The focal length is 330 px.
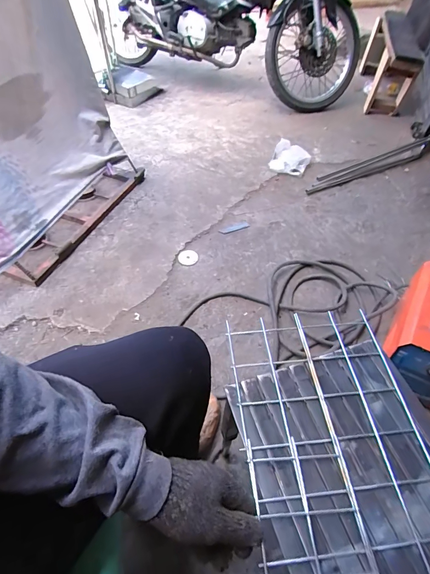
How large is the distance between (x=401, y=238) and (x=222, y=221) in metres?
0.681

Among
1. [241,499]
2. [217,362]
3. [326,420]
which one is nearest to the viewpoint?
[241,499]

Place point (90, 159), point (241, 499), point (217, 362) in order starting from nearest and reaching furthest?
1. point (241, 499)
2. point (217, 362)
3. point (90, 159)

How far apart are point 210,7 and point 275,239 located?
137.3cm

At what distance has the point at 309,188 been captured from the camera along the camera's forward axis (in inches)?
55.60

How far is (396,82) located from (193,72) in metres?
1.264

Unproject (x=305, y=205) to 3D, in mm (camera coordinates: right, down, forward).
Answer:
(383, -344, 1371)

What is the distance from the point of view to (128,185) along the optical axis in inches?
54.28

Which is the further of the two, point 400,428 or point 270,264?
point 270,264

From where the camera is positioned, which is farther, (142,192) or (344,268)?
(142,192)

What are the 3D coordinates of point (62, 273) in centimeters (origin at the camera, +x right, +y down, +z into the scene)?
(-50.9, -4.7, 108.4)

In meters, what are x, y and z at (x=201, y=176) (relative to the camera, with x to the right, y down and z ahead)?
(-0.059, -0.486, 1.437)

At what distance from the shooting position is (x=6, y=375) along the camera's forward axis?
0.278 meters

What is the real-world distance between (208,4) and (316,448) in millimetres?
2092

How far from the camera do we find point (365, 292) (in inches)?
40.73

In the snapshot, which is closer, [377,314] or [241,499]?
[241,499]

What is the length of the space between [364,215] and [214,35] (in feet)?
4.313

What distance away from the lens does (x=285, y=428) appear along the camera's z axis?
423 mm

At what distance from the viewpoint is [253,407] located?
0.440m

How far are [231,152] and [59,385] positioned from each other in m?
1.486

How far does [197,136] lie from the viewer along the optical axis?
166.9cm

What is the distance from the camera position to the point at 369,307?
1010 millimetres

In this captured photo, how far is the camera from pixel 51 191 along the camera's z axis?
3.681 feet
